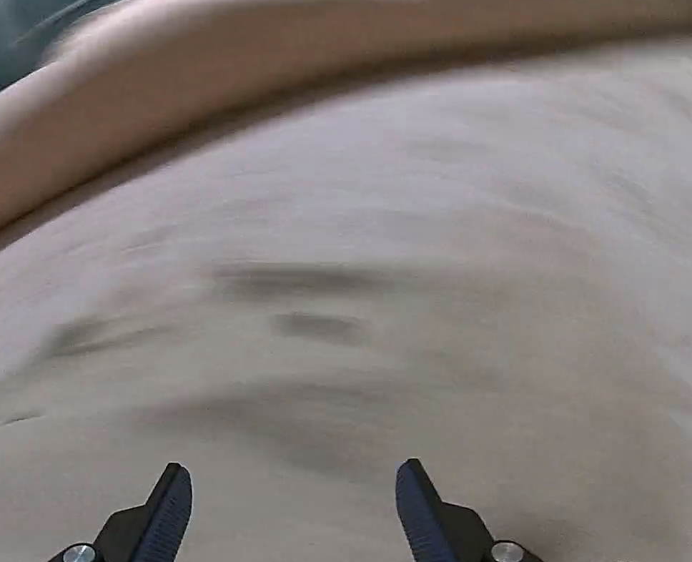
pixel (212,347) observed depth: 23.7 cm
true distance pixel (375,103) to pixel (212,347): 34.9 cm
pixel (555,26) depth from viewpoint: 53.9 cm
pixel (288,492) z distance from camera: 16.3 cm
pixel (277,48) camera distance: 51.0 cm
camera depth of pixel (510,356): 20.6 cm
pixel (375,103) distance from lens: 46.8 cm
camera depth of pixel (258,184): 39.6 cm
